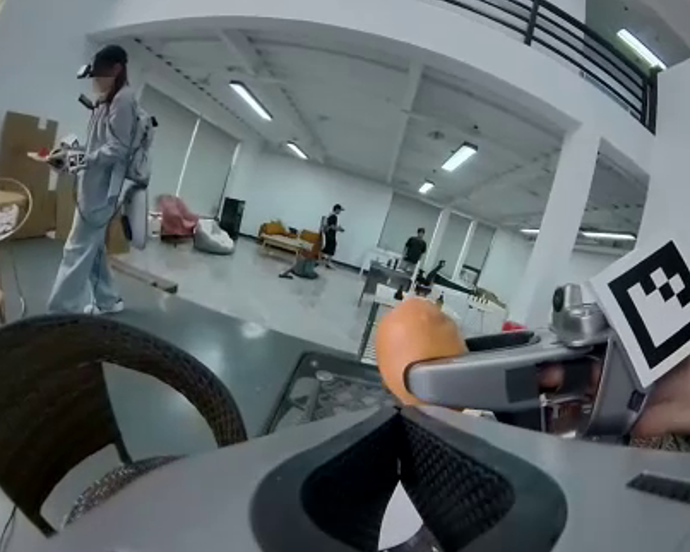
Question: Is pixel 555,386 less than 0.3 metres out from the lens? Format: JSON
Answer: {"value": true}

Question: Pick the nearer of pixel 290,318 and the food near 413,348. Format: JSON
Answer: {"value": "food near 413,348"}

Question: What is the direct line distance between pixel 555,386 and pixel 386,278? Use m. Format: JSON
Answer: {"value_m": 3.79}

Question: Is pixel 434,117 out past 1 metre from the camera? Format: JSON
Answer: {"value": true}

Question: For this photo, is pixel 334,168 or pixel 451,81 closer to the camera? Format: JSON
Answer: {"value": "pixel 451,81"}

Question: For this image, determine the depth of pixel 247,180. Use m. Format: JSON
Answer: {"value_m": 5.46}

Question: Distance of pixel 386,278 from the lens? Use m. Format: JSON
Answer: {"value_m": 3.87}

